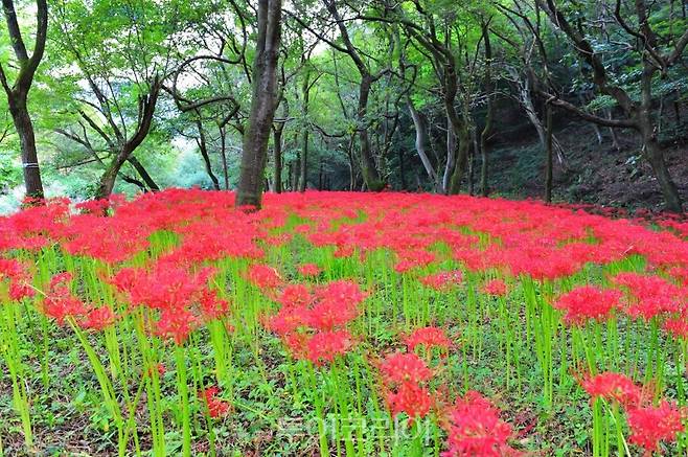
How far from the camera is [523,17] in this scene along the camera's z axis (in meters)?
11.6

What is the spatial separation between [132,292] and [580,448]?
2404mm

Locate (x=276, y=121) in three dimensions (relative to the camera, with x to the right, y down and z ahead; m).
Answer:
(-2.31, -3.65, 14.63)

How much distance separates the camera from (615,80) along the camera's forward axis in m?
11.5

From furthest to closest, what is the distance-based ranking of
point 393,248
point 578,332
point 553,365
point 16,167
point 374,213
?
1. point 16,167
2. point 374,213
3. point 393,248
4. point 553,365
5. point 578,332

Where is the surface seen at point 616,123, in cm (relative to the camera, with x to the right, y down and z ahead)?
(660, -254, 1036)

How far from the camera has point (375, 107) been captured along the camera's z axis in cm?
1542

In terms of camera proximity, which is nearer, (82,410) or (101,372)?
(101,372)

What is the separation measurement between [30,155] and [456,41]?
16.9 m

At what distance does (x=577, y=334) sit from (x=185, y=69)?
14.6 m

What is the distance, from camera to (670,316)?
7.34 ft

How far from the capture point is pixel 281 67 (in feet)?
51.4

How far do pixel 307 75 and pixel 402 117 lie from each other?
36.2 feet

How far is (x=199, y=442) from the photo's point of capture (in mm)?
2377

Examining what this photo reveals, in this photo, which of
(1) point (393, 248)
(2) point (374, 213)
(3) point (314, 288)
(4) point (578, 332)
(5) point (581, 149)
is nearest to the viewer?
(4) point (578, 332)

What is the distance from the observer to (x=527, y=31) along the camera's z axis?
56.9ft

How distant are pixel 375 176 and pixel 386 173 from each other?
5.11 m

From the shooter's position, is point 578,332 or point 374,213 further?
point 374,213

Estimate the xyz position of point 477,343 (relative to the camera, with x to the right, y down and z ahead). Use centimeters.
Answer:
(109, 94, 349)

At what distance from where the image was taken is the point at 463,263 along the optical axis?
3.42 m

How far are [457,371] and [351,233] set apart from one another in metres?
1.87

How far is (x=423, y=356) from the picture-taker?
2729mm

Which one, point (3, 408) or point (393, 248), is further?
point (393, 248)
